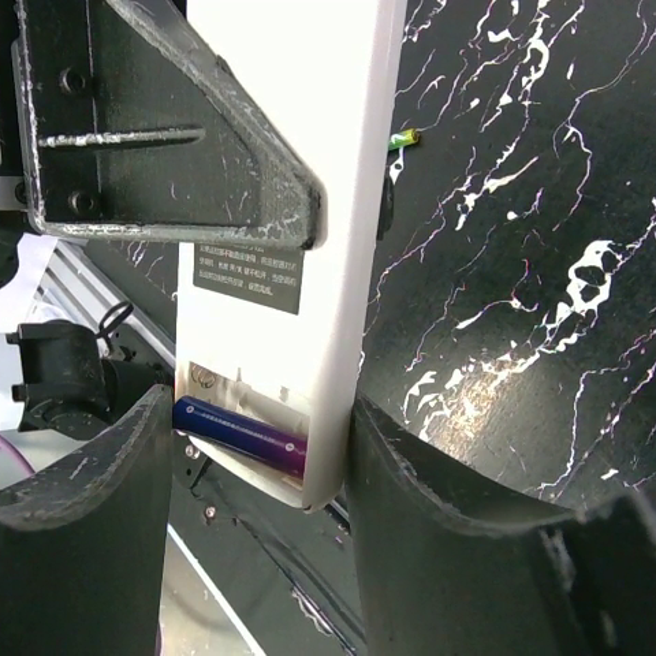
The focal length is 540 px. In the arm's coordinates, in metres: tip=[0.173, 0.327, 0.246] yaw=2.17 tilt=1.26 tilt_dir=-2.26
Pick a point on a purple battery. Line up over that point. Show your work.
Purple battery: pixel (239, 432)
Going straight down, the gripper lands at: (262, 403)
Gap right in the picture ≈ 0.004 m
Gap up in the picture ≈ -0.009 m
Picture right, in the arm's axes = (cos(yaw), sin(yaw)) = (cos(2.17), sin(2.17)) = (-0.564, 0.826)
Picture up, in the arm's axes = (-sin(yaw), cos(yaw)) = (-0.826, -0.564)
Move = gap right × picture right + gap up × picture up = 0.004 × (-0.564, 0.826) + (-0.009) × (-0.826, -0.564) = (0.005, 0.008) m
New position = tip + move = (0.173, 0.327) + (0.005, 0.008) = (0.178, 0.335) m
Length of the move = √(0.005² + 0.008²) = 0.009 m
Lined up before the move (within 0.02 m)? 0.009 < 0.02, so yes
